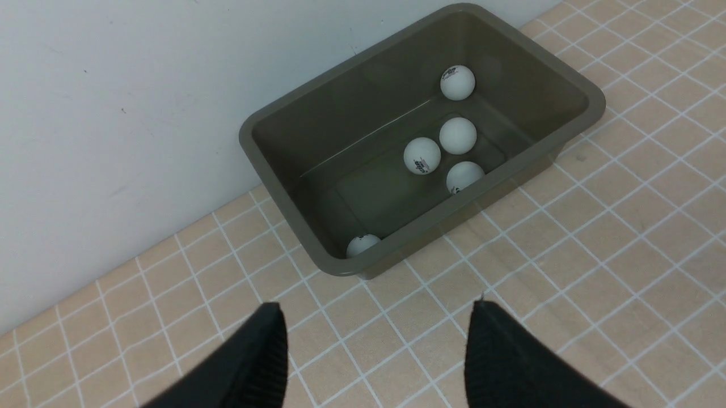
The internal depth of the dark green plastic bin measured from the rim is 0.090 m.
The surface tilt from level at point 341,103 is 82°.
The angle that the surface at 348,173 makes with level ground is 0°.
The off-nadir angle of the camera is 36°.
